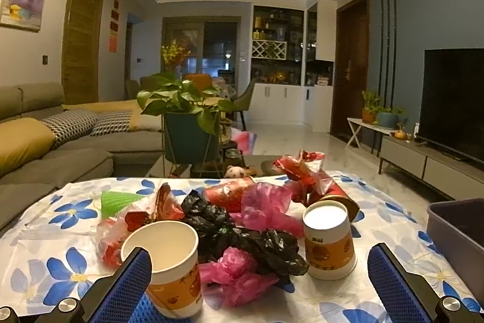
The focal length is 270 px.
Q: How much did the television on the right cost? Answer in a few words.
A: Can't tell from the photo.
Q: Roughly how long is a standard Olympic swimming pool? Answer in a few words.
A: About 50 metres.
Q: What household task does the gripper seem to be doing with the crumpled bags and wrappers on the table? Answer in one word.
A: Cleaning
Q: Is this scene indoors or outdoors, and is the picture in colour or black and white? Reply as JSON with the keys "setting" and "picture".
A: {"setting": "indoors", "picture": "colour"}
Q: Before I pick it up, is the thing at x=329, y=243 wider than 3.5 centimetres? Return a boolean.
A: true
